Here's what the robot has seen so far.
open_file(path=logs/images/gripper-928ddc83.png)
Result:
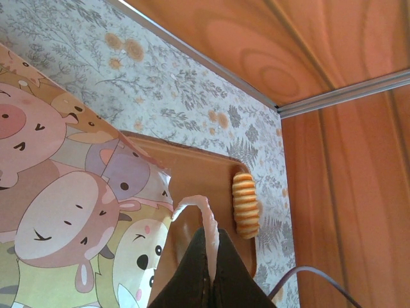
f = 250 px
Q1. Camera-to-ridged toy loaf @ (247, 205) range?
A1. About 55.0 centimetres

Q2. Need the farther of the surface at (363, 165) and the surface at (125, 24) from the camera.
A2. The surface at (363, 165)

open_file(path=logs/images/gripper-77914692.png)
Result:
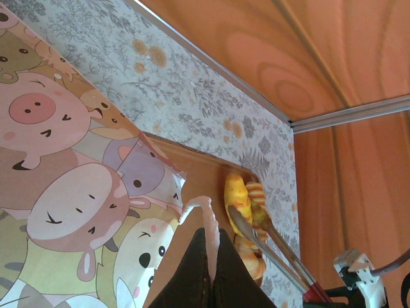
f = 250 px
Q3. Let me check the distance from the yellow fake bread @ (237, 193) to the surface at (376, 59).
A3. About 47.4 centimetres

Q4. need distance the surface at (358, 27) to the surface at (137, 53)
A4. About 45.5 centimetres

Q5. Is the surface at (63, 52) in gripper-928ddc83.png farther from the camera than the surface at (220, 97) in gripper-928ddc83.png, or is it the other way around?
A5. The surface at (220, 97) in gripper-928ddc83.png

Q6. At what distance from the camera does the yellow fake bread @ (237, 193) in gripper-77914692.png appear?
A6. About 51.2 centimetres

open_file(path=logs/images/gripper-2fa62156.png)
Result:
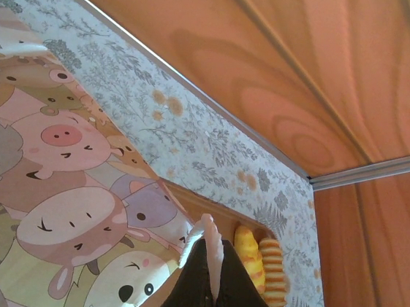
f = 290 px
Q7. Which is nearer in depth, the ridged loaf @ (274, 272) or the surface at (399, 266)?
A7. The ridged loaf @ (274, 272)

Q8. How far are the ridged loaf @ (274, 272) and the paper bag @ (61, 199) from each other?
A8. About 49.3 centimetres

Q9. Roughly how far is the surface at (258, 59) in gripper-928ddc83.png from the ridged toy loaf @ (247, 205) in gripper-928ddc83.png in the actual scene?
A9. About 38.3 centimetres

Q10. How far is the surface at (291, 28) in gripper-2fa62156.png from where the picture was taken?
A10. About 50.7 centimetres

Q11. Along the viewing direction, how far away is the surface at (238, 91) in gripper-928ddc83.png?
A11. About 69.3 centimetres

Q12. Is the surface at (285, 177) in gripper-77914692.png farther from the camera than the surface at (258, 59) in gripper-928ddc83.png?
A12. Yes

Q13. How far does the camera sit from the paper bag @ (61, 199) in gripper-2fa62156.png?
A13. About 17.8 centimetres

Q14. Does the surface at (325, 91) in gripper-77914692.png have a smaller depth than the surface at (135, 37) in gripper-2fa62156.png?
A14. No

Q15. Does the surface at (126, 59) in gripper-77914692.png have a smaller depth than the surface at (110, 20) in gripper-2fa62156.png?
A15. Yes

